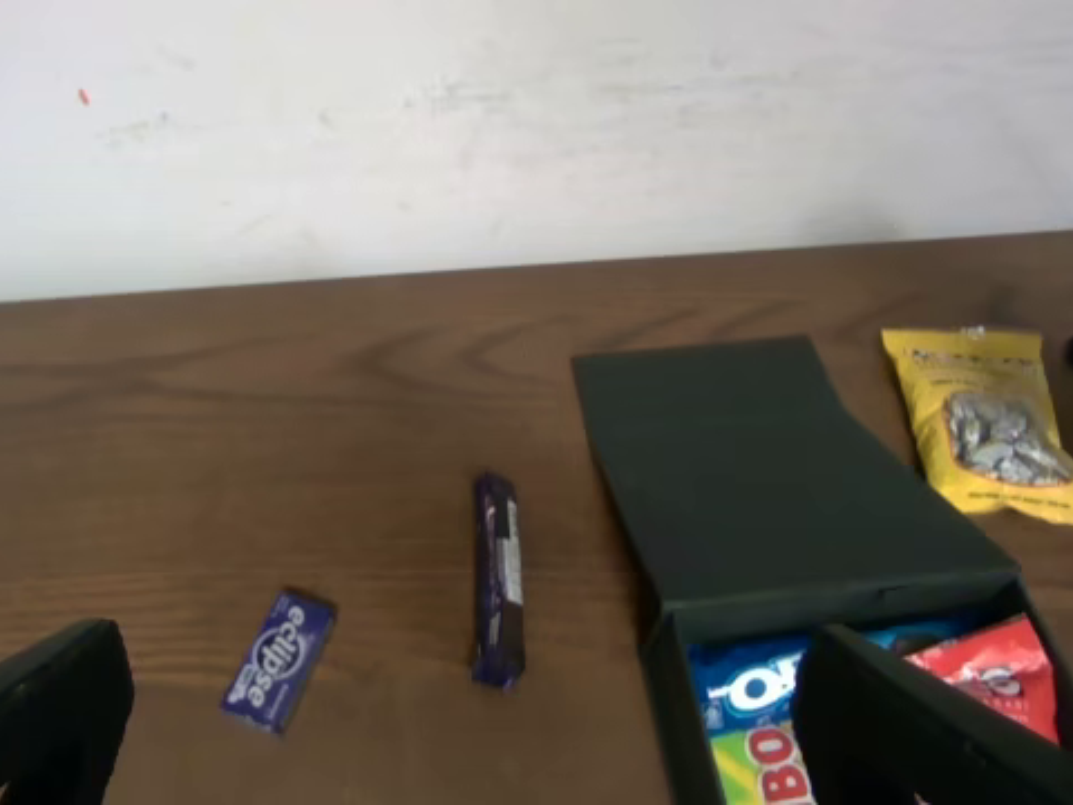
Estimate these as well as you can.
**Would the yellow snack packet at (x=998, y=461) have a smaller row number than the red snack packet at (x=993, y=663) in an image array where row 0 is the top?**
Yes

**Moving from the red snack packet at (x=993, y=663) to the small blue Eclipse gum packet at (x=262, y=696), does the horizontal pixel coordinate increase?**
No

**To have a horizontal scan of the image reach the small blue Eclipse gum packet at (x=262, y=696) before the yellow snack packet at (x=998, y=461), should it begin at the left or right edge?**
Left

